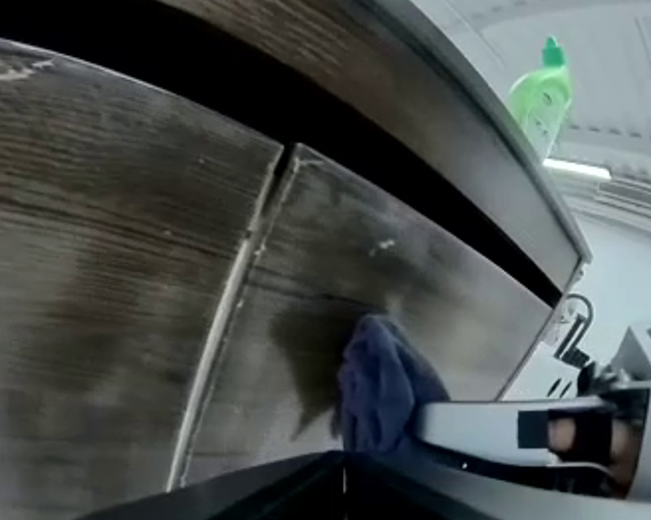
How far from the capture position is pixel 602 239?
3.202 metres

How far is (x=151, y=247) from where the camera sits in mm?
120

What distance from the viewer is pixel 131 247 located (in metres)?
0.116

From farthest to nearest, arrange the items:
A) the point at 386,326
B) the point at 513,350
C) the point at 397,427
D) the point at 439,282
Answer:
the point at 513,350 → the point at 439,282 → the point at 386,326 → the point at 397,427

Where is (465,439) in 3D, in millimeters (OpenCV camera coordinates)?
(73, 91, 129)

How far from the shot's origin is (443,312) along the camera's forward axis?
0.719 feet

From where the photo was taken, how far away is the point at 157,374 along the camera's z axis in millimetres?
137

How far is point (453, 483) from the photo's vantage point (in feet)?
0.214

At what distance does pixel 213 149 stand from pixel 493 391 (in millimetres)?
390

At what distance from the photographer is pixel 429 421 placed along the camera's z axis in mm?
144

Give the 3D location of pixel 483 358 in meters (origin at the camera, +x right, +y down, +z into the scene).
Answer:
(0.164, 0.098, 0.276)

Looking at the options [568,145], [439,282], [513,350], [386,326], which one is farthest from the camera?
[568,145]

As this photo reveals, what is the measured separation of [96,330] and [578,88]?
3759 millimetres

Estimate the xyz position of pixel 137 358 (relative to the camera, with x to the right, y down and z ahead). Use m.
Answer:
(-0.093, 0.046, 0.130)

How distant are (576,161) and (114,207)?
439.0cm

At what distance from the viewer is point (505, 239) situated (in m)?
0.222

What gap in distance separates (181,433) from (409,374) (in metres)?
0.144

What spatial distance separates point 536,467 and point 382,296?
0.131 meters

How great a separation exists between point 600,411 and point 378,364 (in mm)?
121

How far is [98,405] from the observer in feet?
0.412

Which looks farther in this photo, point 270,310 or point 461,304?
point 461,304

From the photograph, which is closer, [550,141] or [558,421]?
[558,421]

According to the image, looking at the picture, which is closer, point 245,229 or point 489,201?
point 245,229
